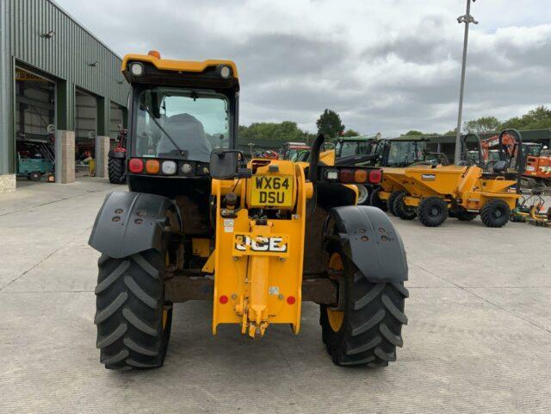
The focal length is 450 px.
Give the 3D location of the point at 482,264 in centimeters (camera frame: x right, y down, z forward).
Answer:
(329, 91, 707)

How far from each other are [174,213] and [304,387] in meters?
1.63

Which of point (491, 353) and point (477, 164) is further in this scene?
point (477, 164)

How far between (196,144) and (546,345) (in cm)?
351

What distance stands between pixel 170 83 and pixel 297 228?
5.32 feet

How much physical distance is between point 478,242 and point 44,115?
97.9ft

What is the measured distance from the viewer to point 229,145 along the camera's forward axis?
3.98 meters

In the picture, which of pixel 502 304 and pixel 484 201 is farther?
pixel 484 201

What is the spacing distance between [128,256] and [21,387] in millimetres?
1080

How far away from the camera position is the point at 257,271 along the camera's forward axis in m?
2.83

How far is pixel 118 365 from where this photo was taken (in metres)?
2.97

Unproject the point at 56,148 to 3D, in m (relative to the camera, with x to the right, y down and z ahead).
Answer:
(-9.28, -2.46, 18.88)

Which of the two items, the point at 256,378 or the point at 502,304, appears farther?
the point at 502,304

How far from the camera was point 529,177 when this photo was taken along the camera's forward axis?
24.8 meters

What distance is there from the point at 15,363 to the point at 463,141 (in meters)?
11.7

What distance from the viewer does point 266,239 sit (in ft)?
9.23

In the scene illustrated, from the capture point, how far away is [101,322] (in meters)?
2.89

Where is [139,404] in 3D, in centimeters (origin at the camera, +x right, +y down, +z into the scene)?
(-83, 120, 271)

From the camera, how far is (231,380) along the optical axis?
3033 mm

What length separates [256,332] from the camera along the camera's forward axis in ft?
9.57

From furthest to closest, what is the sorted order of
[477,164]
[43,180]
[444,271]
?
[43,180]
[477,164]
[444,271]

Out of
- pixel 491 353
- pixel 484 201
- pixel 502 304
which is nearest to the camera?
pixel 491 353

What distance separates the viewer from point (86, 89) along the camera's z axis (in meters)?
21.8
